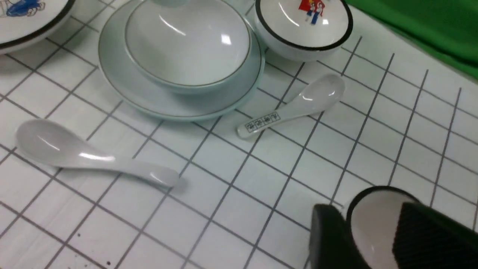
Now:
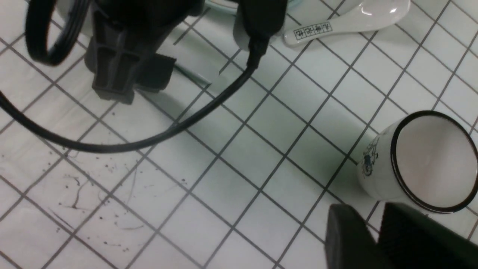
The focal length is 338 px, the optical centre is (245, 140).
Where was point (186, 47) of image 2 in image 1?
[145, 157]
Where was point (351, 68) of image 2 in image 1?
[305, 149]
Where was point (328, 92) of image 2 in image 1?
[288, 175]
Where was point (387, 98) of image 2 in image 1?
[345, 171]
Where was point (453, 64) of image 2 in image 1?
[402, 128]
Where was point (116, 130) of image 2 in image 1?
[82, 251]
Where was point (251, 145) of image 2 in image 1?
[219, 241]
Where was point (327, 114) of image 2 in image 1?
[290, 196]
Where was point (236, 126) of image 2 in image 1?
[203, 224]
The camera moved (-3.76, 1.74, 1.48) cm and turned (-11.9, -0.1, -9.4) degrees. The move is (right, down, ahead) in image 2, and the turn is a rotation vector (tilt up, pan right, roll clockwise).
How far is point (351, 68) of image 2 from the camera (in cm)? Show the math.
Same point in image 1: (305, 149)
Lens distortion: small
Corrected for the turn = (305, 149) rotated by (11.9, 0.1, 9.4) degrees = (310, 88)
Shift in x = 310 - 351 = -41 px
Pixels from centre = 310 - 245 = 65 px
Depth = (focal length · move right - pixels from centre · move ahead) / shift = (338 · (-3.76) - 65 · 1.48) / (-41) = (-1270.88 - 96.2) / (-41) = -1367.08 / (-41) = 33.3 cm
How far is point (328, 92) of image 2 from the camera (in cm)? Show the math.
Same point in image 1: (288, 175)
Lens distortion: small
Corrected for the turn = (288, 175) rotated by (11.9, 0.1, 9.4) degrees = (288, 111)
Shift in x = 288 - 328 = -40 px
Pixels from centre = 288 - 245 = 43 px
Depth = (focal length · move right - pixels from centre · move ahead) / shift = (338 · (-3.76) - 43 · 1.48) / (-40) = (-1270.88 - 63.64) / (-40) = -1334.52 / (-40) = 33.4 cm
